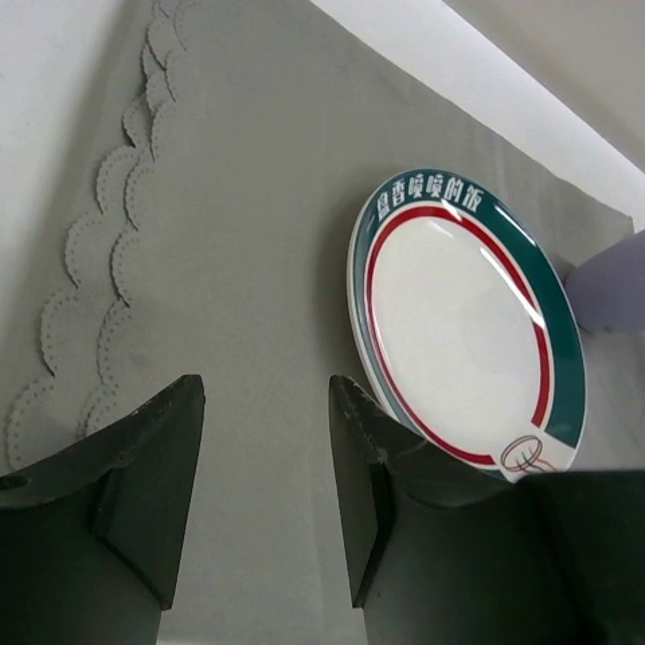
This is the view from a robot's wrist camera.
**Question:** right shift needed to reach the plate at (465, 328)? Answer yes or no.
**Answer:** Yes.

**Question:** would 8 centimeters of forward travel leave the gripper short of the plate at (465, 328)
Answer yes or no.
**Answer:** Yes.

